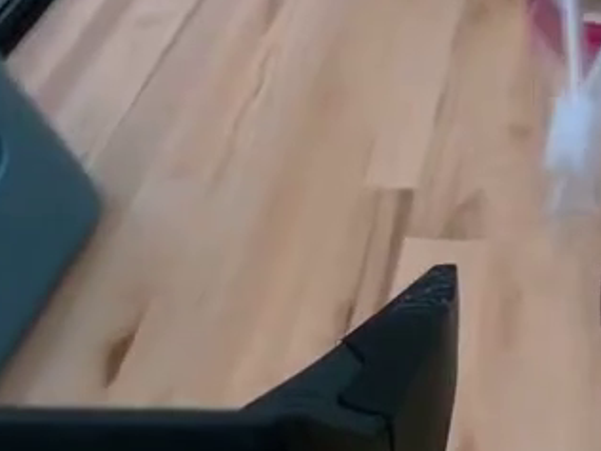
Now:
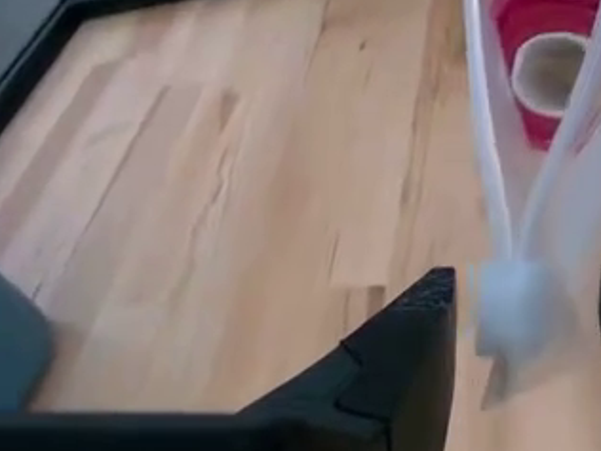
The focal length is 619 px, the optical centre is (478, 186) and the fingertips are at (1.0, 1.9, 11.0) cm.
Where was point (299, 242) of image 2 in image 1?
[336, 143]
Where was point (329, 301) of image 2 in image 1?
[362, 199]
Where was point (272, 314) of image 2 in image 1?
[307, 206]
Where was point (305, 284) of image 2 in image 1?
[340, 182]
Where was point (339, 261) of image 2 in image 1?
[373, 164]
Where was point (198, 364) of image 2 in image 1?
[234, 244]
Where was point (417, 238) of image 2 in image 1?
[448, 152]
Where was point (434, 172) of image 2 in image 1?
[469, 93]
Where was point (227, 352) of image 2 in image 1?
[261, 237]
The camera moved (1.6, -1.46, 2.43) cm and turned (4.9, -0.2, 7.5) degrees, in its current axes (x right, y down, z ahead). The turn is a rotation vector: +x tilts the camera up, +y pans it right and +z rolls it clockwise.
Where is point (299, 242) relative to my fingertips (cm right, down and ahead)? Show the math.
In image 1: (336, 143)
Lens distortion: small
Corrected for the turn = (336, 143) rotated by (-4.9, 0.2, -7.5) degrees = (337, 215)
Parallax in x = 337 - 299 = 38 px
Pixels from centre = 337 - 478 = -141 px
Depth = (focal length * move right - pixels from centre * move ahead) / parallax = (619 * 1.6 - (-141) * 2.43) / 38 = (990.4 - (-342.63)) / 38 = 1333.03 / 38 = 35.1 cm
Right of the camera = (x - centre x) * depth / focal length = (299 - 478) * 35.1 / 619 = -10.2 cm
Down from the camera = (y - centre y) * depth / focal length = (242 - 186) * 35.1 / 619 = 3.2 cm
From the fingertips = (right, down, depth) - fingertips = (-10.2, 3.2, 35.1) - (1.0, 1.9, 11.0) = (-11.2, 1.3, 24.1) cm
Is that point where the fingertips would close? no
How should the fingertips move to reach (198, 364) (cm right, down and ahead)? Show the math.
In image 1: (234, 244)
Lens distortion: small
Corrected for the turn = (234, 244) rotated by (-4.9, 0.2, -7.5) degrees = (246, 330)
Parallax in x = 246 - 198 = 48 px
Pixels from centre = 246 - 478 = -232 px
Depth = (focal length * move right - pixels from centre * move ahead) / parallax = (619 * 1.6 - (-232) * 2.43) / 48 = (990.4 - (-563.76)) / 48 = 1554.16 / 48 = 32.4 cm
Right of the camera = (x - centre x) * depth / focal length = (198 - 478) * 32.4 / 619 = -14.7 cm
Down from the camera = (y - centre y) * depth / focal length = (364 - 186) * 32.4 / 619 = 9.3 cm
From the fingertips = (right, down, depth) - fingertips = (-14.7, 9.3, 32.4) - (1.0, 1.9, 11.0) = (-15.7, 7.4, 21.4) cm
Is that point where the fingertips would close? no
